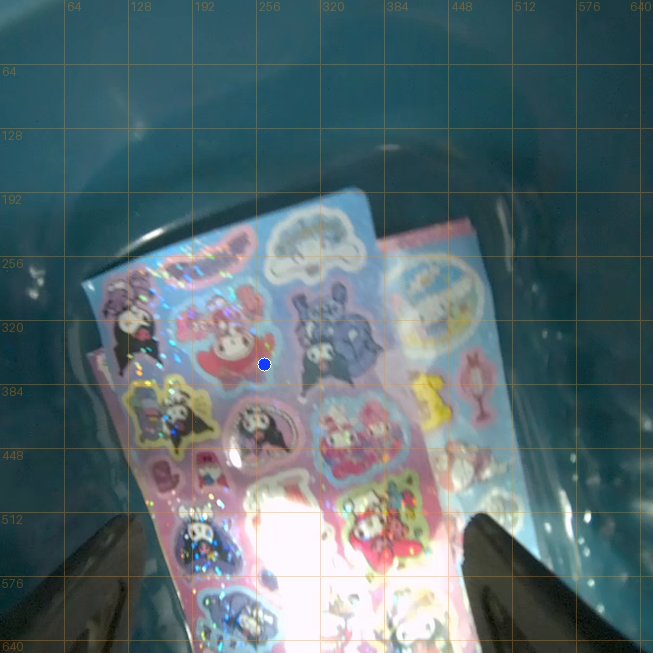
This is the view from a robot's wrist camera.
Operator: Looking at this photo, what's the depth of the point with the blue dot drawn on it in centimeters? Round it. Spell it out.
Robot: Eleven centimetres
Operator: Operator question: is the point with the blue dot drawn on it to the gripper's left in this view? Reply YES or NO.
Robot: YES
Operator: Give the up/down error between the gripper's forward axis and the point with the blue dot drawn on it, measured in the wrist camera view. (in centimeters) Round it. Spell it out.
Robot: Three centimetres up
